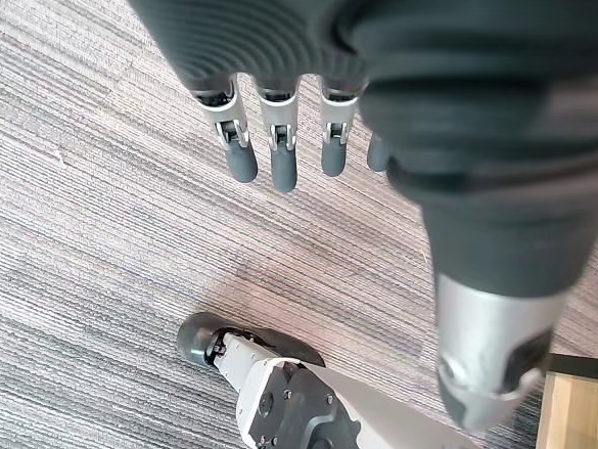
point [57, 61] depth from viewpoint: 39.3 cm
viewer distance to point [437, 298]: 6.9 cm
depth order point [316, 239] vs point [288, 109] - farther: point [316, 239]
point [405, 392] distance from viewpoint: 42.8 cm
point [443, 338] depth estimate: 7.0 cm
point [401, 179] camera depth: 6.2 cm
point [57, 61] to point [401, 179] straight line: 50.5 cm
